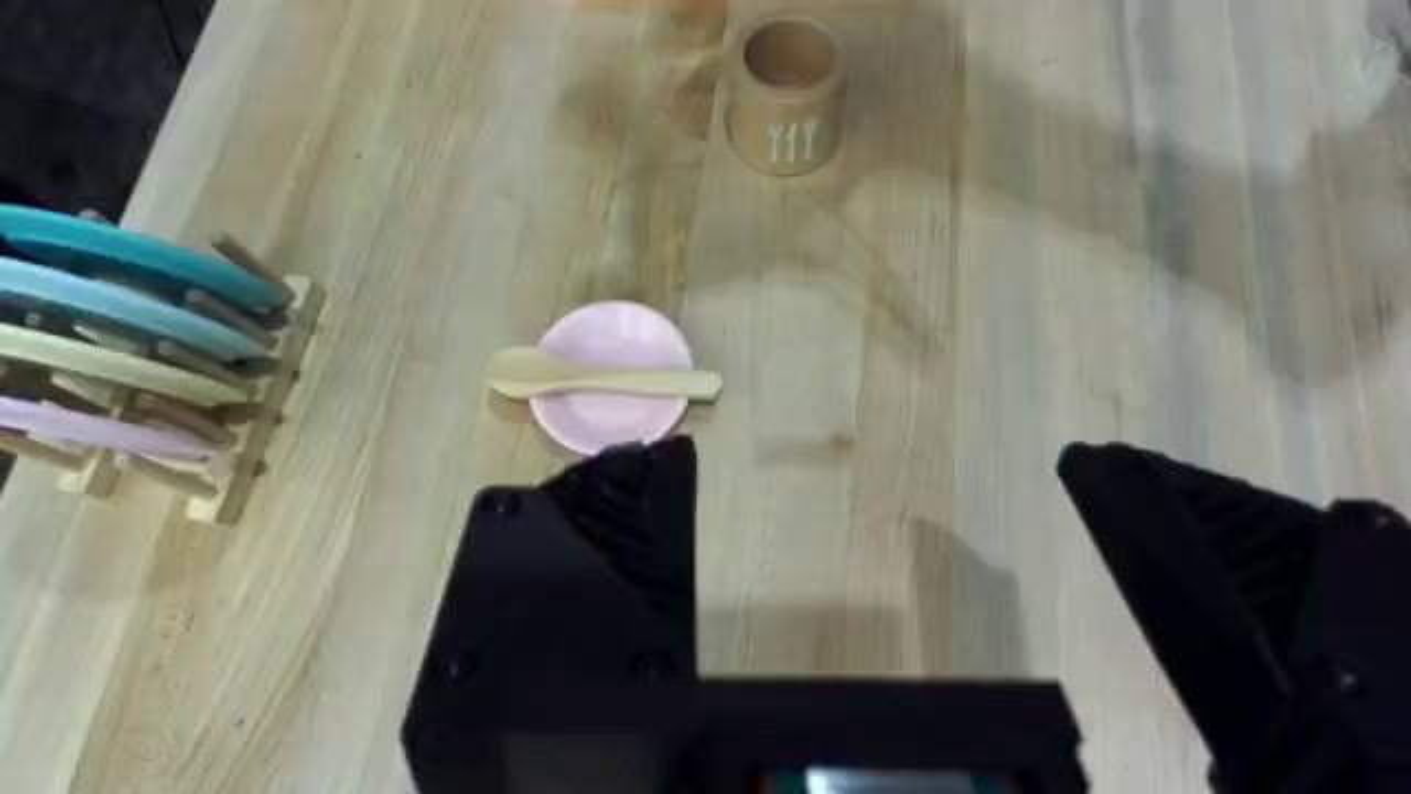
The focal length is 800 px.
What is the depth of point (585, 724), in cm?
9.4
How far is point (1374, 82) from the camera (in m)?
0.43
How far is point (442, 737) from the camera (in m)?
0.10
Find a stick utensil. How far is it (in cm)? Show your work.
Location: (605, 380)
Edge pixels: (488, 373), (719, 376)
Span in pixels = √((719 - 488)² + (376 - 373)²) = 231 px
Physical span ≈ 10.9 cm
Distance = focal length × physical span / span in pixels = 800 × 10.9 / 231 = 37.7 cm
